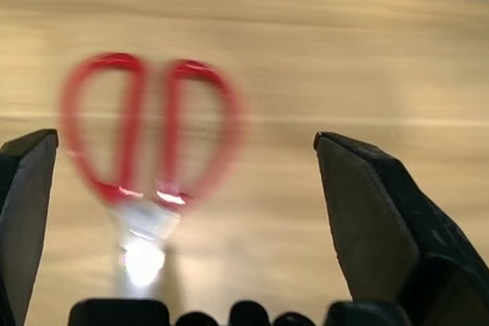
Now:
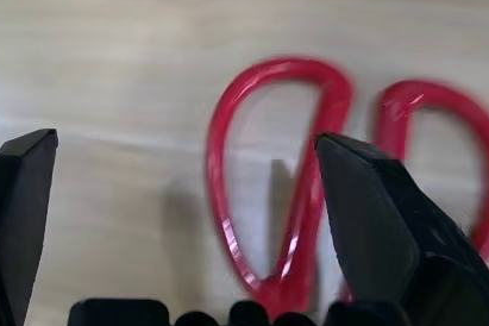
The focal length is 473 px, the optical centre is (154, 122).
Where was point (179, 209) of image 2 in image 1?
hidden
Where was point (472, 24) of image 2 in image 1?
[212, 31]
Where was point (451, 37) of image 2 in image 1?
[201, 39]
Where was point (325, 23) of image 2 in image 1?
[129, 34]
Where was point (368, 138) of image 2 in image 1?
[161, 98]
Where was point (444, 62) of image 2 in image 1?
[199, 53]
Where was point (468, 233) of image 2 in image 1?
[221, 144]
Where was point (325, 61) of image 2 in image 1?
[130, 55]
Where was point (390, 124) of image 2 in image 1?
[172, 88]
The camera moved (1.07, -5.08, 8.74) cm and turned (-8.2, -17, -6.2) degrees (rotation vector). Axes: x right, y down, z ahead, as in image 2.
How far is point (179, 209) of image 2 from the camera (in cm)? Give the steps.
In image 1: hidden, so can't triangulate
Depth by eye ≈ 16.0 cm
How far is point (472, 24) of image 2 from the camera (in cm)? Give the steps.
In image 1: (212, 31)
Lens distortion: too large to triangulate
Depth by eye ≈ 16.5 cm
